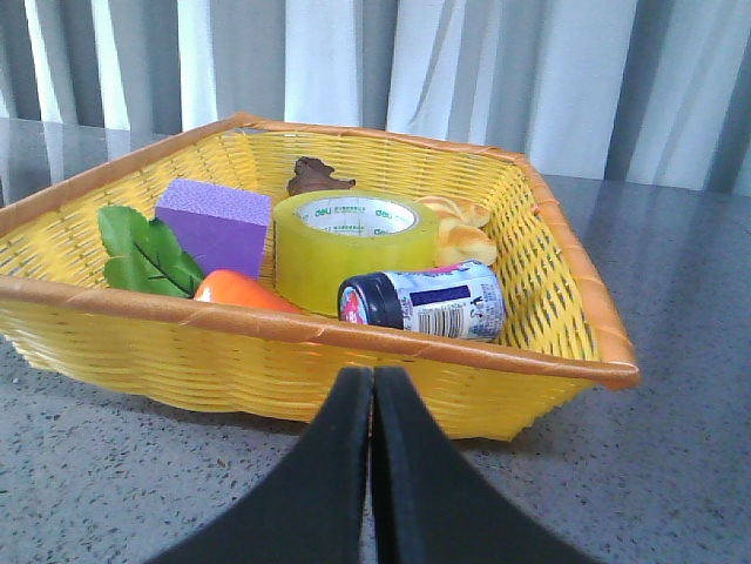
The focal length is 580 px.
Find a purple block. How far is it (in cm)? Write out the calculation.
Location: (215, 223)
Endpoints: (163, 221), (265, 238)
Size in the image = sqrt((265 - 163)^2 + (238 - 221)^2) = 103 px
Physical size ≈ 5.5 cm
Distance from the camera = focal length * physical size / size in the image = 580 * 5.5 / 103 = 31.0 cm
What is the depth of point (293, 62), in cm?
72.2
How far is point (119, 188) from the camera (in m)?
0.359
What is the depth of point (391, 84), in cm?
72.1
